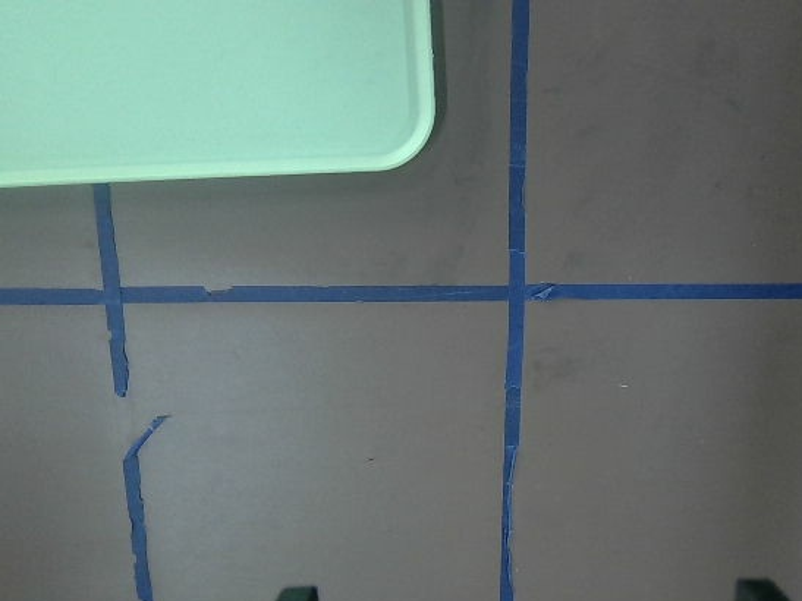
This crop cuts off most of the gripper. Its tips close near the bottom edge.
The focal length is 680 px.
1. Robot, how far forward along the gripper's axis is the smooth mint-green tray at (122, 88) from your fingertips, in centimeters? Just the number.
23.5
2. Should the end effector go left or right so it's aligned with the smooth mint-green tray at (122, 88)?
left
